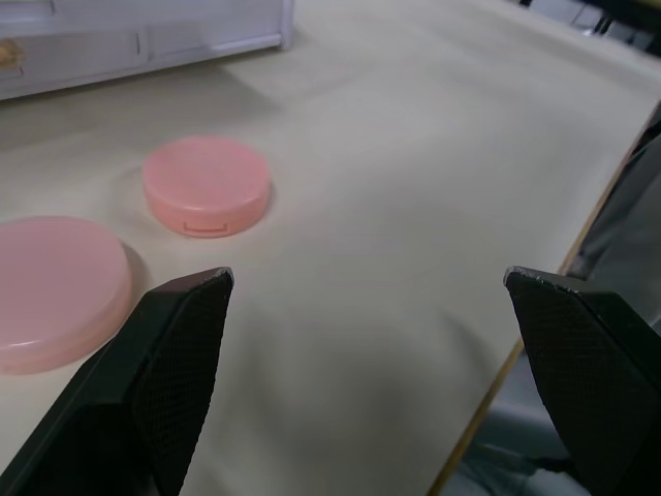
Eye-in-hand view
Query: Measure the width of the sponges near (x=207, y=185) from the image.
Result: 5.3 cm.
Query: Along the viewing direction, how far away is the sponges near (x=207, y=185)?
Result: 17.6 cm.
